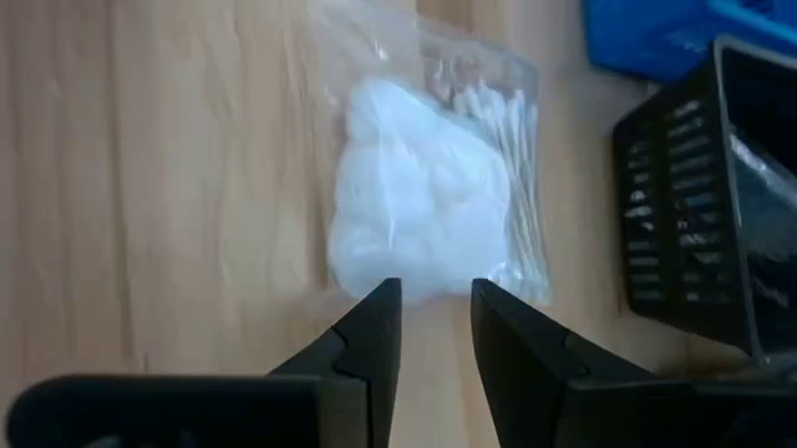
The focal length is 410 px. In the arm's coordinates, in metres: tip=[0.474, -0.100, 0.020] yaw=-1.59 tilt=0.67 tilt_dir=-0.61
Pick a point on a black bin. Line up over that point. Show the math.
Black bin: at (693, 274)
Spot straight below the gripper: (418, 294)
Error right in the picture ~ 0.104 m
Error up in the picture ~ 0.007 m
Picture right, in the arm's axes = (cos(yaw), sin(yaw)) = (cos(-1.59), sin(-1.59)) = (-0.019, -1.000)
Picture up, in the arm's axes = (-sin(yaw), cos(yaw)) = (1.000, -0.019)
Move = error right * picture right + error up * picture up = 0.104 * (-0.019, -1.000) + 0.007 * (1.000, -0.019) = (0.005, -0.104) m
Goal = tip + move = (0.474, -0.100) + (0.005, -0.104) = (0.479, -0.204) m
Length of the move = sqrt(0.005**2 + (-0.104)**2) = 0.104 m
Already lined up (within 0.02 m)? 0.104 >= 0.02, so no
